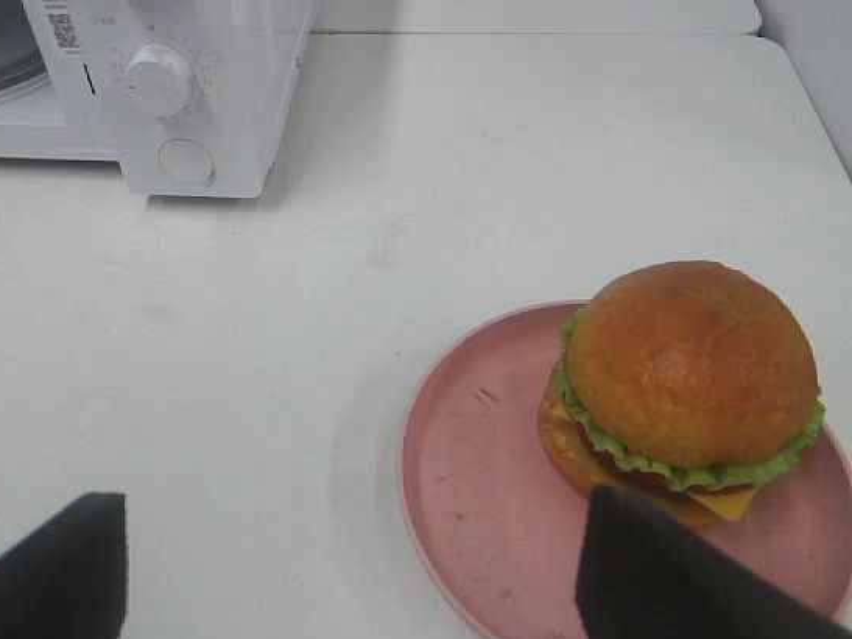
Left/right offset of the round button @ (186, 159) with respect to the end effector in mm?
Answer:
My estimate is 99 mm left.
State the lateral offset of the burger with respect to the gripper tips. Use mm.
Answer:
Looks like 138 mm right.
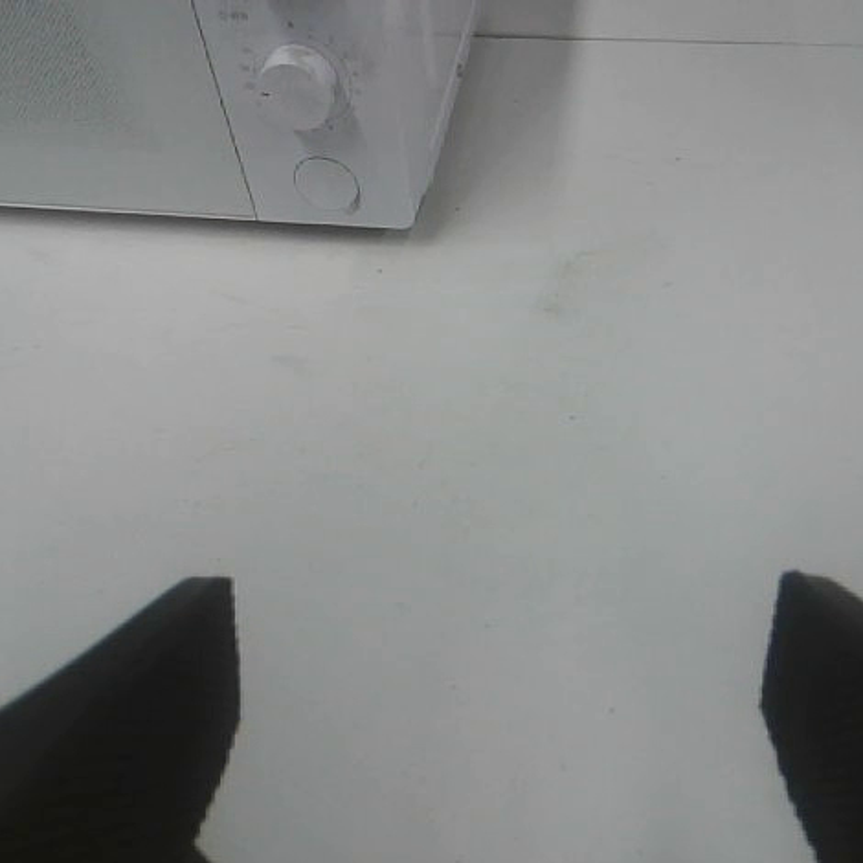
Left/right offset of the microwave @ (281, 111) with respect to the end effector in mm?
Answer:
My estimate is 99 mm left.
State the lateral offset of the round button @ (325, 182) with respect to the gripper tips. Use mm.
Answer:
Looks like 86 mm left.
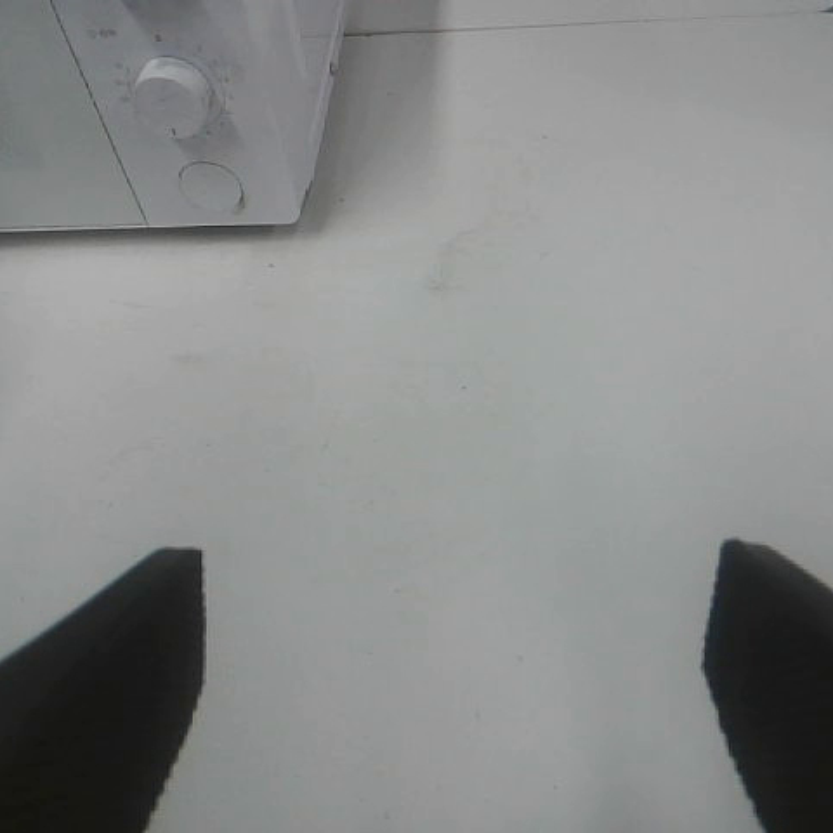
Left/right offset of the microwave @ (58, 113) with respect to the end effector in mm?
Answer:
My estimate is 203 mm left.
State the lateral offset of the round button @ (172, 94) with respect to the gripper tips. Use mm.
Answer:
Looks like 133 mm left.
